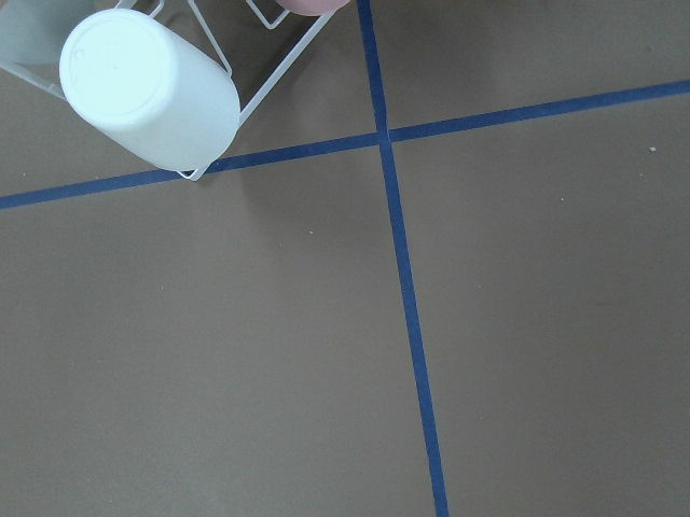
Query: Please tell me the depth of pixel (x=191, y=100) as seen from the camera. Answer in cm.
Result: Its depth is about 25.0 cm.
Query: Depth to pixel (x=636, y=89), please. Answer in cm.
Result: It's roughly 37.1 cm from the lens.
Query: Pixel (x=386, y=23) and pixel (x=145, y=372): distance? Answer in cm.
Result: Looks like 33.0 cm.
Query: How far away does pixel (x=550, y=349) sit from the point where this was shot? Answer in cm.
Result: Around 38.2 cm.
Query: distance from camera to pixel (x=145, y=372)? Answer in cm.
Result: Close to 39.9 cm.
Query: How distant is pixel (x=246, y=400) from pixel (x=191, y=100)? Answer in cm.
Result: 23.9 cm or so.
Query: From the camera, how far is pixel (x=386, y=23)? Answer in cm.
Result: That's 37.9 cm.
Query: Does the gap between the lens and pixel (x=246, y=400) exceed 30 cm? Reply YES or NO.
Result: YES
